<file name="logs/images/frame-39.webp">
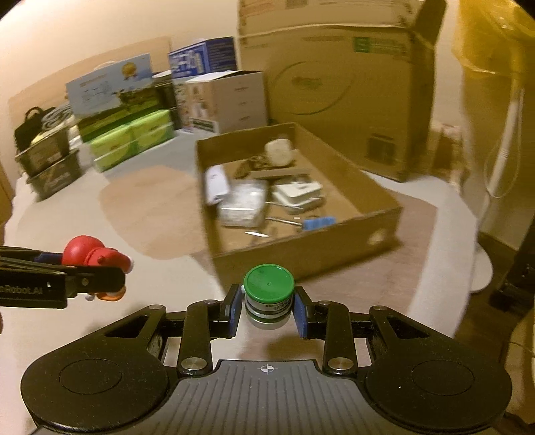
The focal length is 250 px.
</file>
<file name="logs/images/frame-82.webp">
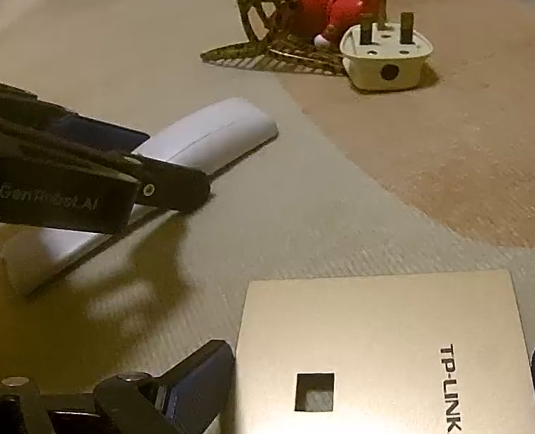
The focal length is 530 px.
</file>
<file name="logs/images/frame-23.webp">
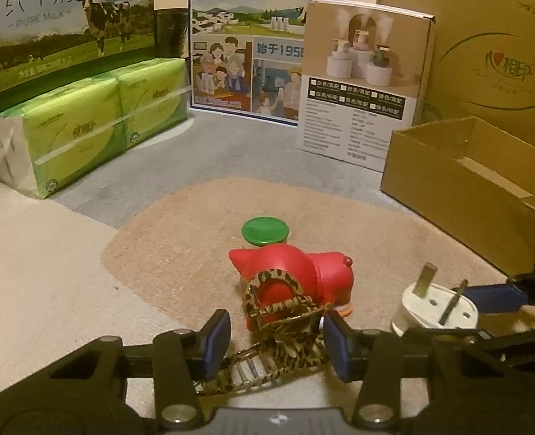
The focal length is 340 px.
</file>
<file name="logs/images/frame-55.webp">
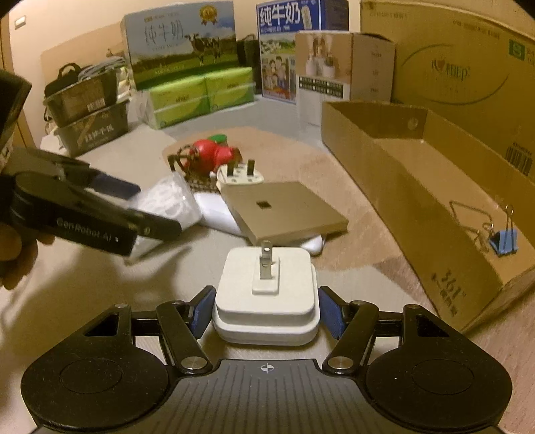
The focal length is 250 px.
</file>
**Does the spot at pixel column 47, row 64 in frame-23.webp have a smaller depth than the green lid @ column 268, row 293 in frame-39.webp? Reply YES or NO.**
NO.

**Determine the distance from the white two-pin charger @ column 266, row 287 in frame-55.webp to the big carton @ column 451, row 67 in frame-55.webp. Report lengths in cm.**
45.3

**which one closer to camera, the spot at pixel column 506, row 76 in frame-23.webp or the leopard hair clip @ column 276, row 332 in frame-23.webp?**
leopard hair clip @ column 276, row 332 in frame-23.webp

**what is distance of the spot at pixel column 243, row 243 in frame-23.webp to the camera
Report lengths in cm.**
25.3

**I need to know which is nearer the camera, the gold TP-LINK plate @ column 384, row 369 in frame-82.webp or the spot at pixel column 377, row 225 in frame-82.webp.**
gold TP-LINK plate @ column 384, row 369 in frame-82.webp

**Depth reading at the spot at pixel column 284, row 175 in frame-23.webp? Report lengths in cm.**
34.5

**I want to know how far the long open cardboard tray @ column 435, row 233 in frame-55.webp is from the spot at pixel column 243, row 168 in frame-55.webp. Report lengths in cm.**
20.3

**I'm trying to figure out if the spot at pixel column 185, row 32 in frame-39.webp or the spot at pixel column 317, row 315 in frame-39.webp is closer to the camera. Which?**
spot at pixel column 317, row 315 in frame-39.webp

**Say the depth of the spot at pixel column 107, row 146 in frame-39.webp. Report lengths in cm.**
56.5

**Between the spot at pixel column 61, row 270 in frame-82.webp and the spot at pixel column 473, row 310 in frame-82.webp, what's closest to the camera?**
spot at pixel column 473, row 310 in frame-82.webp

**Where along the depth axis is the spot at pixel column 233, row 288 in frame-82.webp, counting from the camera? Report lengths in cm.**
19.5

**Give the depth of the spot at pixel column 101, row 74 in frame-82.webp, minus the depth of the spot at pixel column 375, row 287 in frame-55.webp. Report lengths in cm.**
19.8

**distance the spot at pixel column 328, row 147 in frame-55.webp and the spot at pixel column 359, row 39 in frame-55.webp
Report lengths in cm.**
18.7

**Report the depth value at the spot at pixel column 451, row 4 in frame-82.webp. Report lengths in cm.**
34.8

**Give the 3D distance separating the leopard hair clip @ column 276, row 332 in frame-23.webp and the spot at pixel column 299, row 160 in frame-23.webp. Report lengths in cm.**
26.2

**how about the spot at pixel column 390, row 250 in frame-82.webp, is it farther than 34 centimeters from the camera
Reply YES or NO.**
NO.

